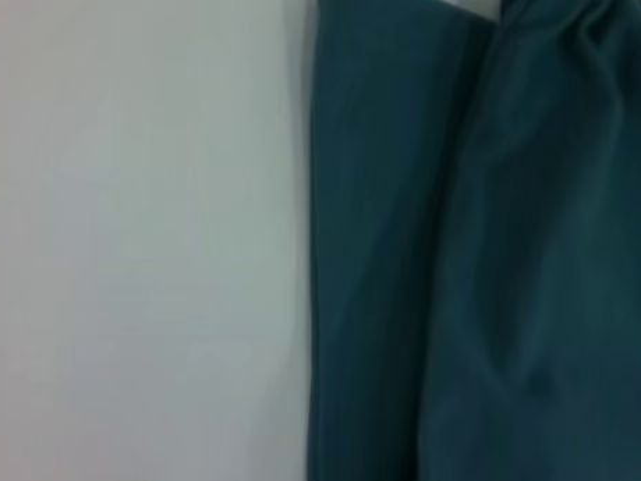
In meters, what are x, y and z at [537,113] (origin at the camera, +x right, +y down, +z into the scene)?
(0.066, -0.039, 0.267)

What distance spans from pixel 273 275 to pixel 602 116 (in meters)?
0.120

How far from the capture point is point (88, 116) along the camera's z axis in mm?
202

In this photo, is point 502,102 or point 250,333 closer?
point 250,333

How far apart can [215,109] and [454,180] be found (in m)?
0.077

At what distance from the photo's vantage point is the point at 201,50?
0.218 metres

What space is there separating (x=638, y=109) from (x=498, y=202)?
0.213ft

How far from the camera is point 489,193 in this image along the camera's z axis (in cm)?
25.6

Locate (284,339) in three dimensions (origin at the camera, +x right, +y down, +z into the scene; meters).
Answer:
(-0.009, 0.026, 0.220)

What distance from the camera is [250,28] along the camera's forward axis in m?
0.228

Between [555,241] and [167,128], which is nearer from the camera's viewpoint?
[167,128]

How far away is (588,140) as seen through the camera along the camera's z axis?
26.7 centimetres

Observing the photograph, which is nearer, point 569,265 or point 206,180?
point 206,180

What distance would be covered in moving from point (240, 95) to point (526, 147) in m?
0.093

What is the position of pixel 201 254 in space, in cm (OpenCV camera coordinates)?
(-3.0, 0.4, 21.1)

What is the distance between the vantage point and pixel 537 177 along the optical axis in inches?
10.29

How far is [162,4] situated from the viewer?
0.215m

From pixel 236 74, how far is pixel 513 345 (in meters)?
0.109

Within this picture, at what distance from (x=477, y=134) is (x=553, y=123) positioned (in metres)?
0.027

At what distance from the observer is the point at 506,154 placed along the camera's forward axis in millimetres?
260

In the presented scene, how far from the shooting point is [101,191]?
0.202 m
